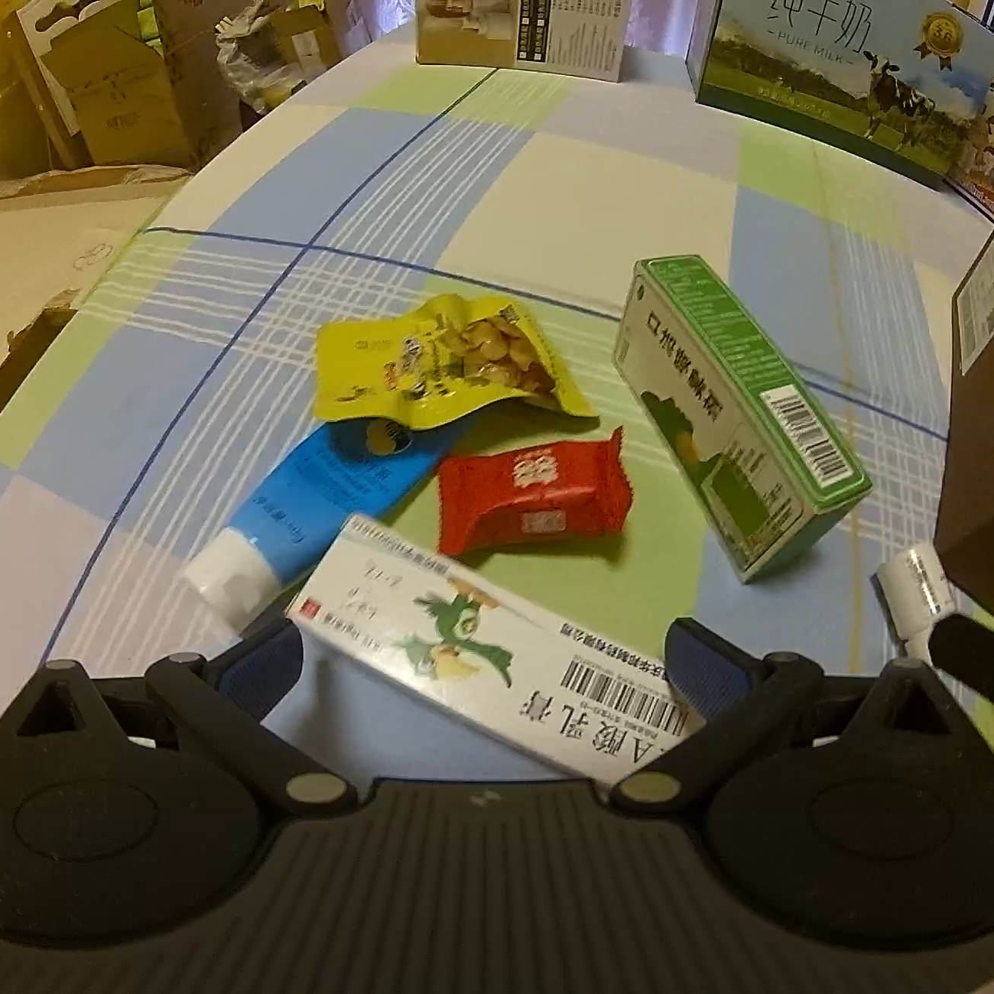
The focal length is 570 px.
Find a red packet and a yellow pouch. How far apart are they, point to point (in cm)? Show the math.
Red packet: at (529, 489), depth ≈ 17.8 cm
Yellow pouch: at (440, 368), depth ≈ 21.2 cm
Gap across the image ≈ 5.5 cm
Depth gap = 21.2 - 17.8 = 3.4 cm
Total distance = √(gap across the image² + depth gap²) = √(5.5² + 3.4²) = 6.5 cm
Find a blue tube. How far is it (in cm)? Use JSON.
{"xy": [323, 489], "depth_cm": 18.7}
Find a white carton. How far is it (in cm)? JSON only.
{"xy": [492, 650], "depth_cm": 15.1}
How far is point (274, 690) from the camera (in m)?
0.118
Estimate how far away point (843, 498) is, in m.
0.147
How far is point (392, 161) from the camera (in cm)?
31.7
